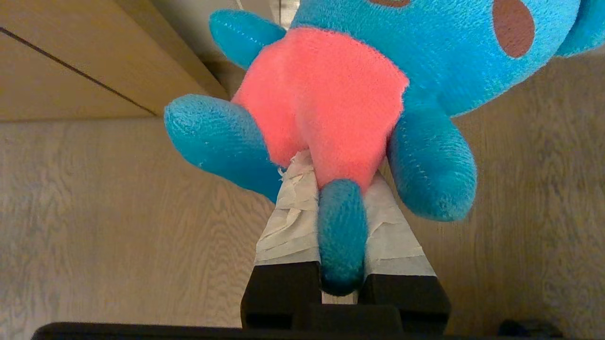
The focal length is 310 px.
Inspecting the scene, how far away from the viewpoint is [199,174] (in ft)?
2.090

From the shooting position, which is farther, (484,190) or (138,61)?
(484,190)

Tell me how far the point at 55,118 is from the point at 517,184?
96.1cm

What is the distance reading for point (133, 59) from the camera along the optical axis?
40.6 cm

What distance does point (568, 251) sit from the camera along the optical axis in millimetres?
572

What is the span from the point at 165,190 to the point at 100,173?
155 mm

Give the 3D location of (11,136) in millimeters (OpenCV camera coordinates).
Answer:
(-665, -86, 683)

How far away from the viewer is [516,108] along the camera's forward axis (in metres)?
0.610

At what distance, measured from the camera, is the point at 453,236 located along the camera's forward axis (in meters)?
0.589

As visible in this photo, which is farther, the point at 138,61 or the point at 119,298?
the point at 119,298

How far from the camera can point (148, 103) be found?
1.847ft

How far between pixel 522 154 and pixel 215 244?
63.8cm

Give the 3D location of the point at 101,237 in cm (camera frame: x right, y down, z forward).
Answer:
(-43.0, 13.3, 64.1)

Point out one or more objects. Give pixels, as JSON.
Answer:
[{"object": "blue plush toy", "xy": [340, 94]}]

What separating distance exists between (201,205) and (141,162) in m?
0.166

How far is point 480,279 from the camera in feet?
1.894

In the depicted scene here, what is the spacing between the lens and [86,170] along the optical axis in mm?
660
